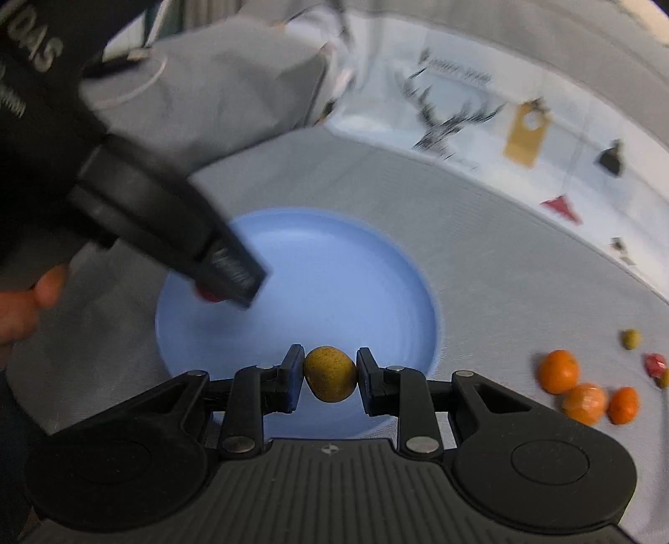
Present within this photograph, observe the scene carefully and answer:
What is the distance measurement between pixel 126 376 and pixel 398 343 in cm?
19.5

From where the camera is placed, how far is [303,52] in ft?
1.106

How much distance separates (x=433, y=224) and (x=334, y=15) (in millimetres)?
466

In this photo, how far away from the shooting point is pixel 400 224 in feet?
1.060

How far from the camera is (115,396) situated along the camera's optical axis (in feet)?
0.542

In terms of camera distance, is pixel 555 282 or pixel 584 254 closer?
pixel 555 282

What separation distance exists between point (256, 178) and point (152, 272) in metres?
0.169

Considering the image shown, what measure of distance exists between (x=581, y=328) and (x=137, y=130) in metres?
0.470

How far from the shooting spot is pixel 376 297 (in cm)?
24.2

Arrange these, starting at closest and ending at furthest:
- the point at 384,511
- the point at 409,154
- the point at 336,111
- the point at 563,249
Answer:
the point at 384,511 → the point at 563,249 → the point at 409,154 → the point at 336,111

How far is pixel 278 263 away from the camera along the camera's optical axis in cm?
25.4

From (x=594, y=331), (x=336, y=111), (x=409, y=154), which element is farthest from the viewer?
(x=336, y=111)

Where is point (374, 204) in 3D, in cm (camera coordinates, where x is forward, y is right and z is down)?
(34.3, 4.8, -8.7)

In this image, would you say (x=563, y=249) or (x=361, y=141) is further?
(x=361, y=141)

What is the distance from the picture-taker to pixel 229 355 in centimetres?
19.7

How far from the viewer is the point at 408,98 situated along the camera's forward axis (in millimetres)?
474

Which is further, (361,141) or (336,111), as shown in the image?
(336,111)

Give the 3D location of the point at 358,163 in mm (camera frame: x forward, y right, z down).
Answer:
(403, 35, -159)

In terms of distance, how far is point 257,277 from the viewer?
0.106 metres

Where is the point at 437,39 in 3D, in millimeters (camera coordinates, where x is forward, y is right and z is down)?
(397, 181, -416)

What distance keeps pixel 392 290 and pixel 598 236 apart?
0.427 meters

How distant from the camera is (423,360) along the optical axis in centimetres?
19.4

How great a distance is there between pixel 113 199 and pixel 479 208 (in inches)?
15.91
